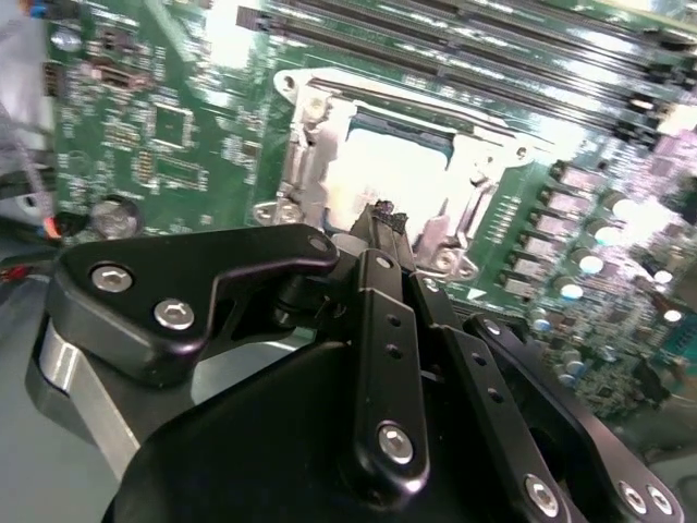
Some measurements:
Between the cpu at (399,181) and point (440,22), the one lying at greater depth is the cpu at (399,181).
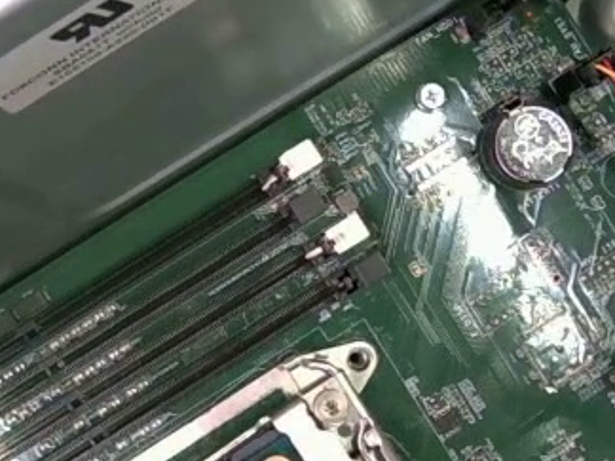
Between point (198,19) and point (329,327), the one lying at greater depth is point (329,327).
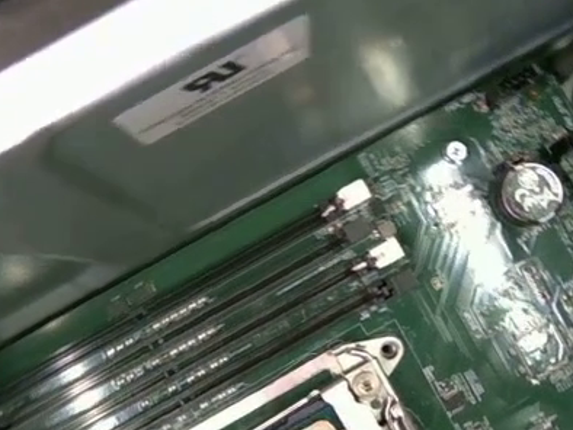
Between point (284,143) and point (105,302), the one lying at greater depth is point (105,302).
